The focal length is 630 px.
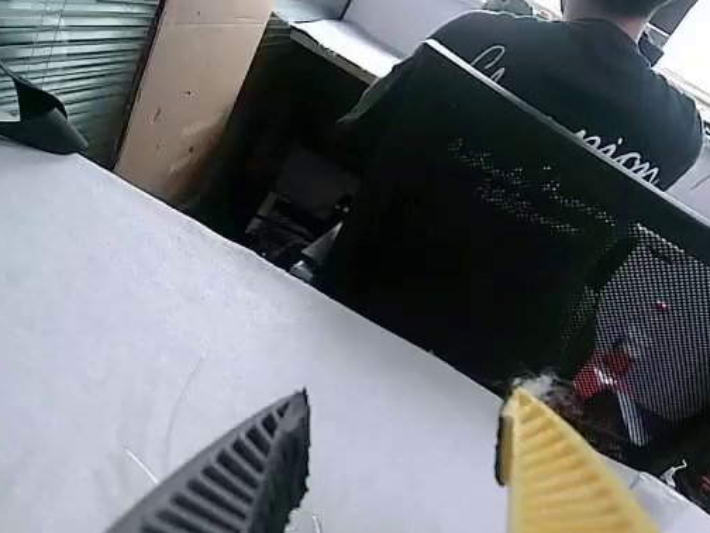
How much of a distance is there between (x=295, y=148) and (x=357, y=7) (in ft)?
2.535

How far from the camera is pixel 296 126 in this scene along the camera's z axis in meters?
2.044

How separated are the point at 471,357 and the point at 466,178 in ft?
0.793

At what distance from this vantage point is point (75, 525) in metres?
0.296

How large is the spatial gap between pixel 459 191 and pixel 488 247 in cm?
7.6

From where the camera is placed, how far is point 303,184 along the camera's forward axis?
208.2 centimetres

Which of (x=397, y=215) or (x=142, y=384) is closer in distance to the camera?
(x=142, y=384)

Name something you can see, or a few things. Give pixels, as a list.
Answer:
- black mesh chair (513, 241)

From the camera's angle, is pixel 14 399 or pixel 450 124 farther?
pixel 450 124

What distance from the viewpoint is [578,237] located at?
698 mm

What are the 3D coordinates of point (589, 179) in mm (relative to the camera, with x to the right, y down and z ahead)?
(247, -91, 671)

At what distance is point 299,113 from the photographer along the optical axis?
2.028m

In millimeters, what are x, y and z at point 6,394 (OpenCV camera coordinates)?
(-184, 67, 338)

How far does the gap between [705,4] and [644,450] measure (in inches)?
82.80

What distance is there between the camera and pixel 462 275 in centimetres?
77.2

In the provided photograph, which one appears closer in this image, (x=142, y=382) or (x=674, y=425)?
(x=142, y=382)

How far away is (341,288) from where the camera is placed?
0.829 metres

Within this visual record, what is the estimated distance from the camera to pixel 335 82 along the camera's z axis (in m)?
1.952
